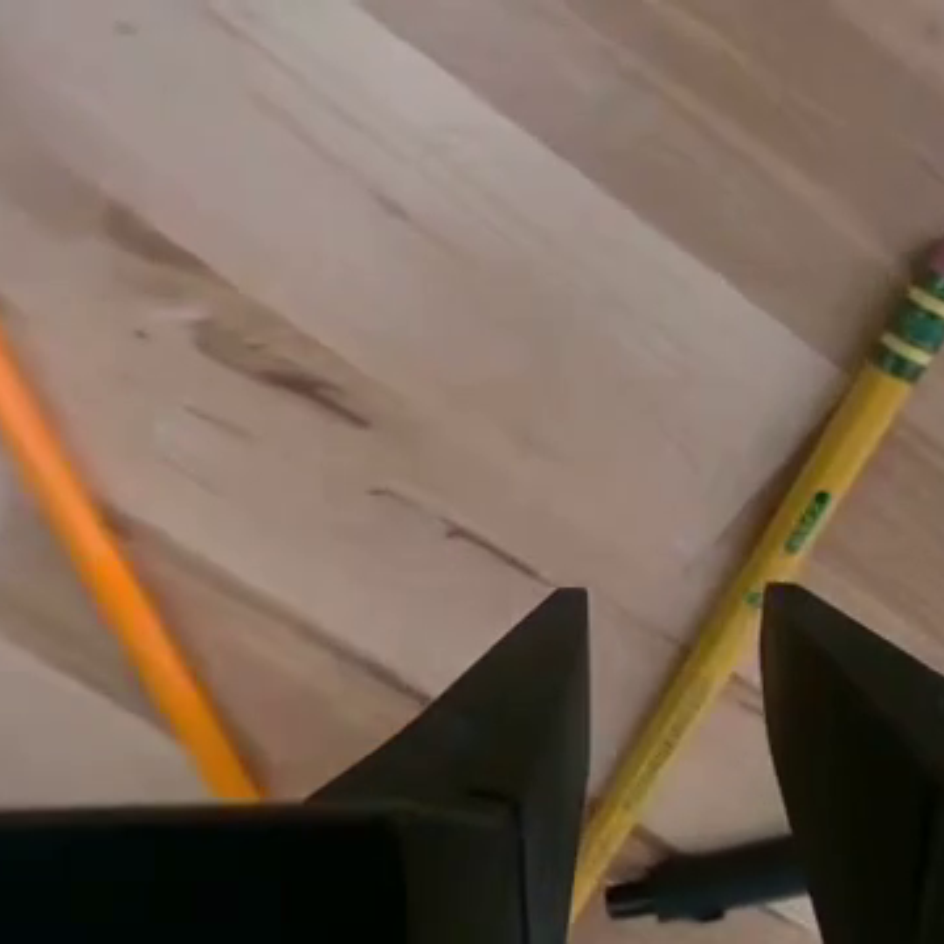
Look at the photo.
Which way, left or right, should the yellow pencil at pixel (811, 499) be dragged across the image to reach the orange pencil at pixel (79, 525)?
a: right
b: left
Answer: b
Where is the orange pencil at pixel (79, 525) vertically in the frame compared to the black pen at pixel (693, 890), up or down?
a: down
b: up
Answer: b
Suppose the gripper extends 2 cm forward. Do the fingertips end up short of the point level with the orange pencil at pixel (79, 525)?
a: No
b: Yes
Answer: b
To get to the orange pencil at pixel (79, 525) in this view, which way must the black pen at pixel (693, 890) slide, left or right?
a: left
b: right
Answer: a
